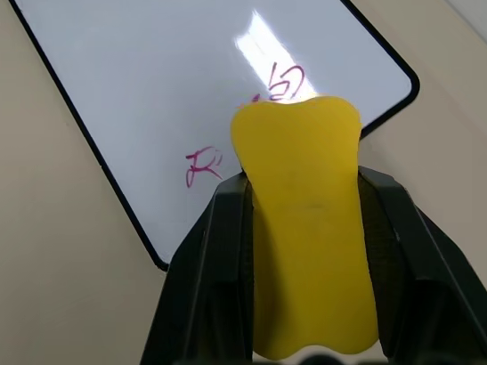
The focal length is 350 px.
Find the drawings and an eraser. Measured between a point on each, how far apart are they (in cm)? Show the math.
Drawings: pixel (287, 79), depth ≈ 22.3 cm
Eraser: pixel (304, 223), depth ≈ 8.8 cm
Gap in the image plane ≈ 6.3 cm
Depth gap = 22.3 - 8.8 = 13.5 cm
Distance = sqrt(gap in the image plane^2 + depth gap^2) = sqrt(6.3^2 + 13.5^2) = 14.9 cm
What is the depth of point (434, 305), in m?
0.06
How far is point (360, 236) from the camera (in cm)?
8.7
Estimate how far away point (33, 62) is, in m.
0.26
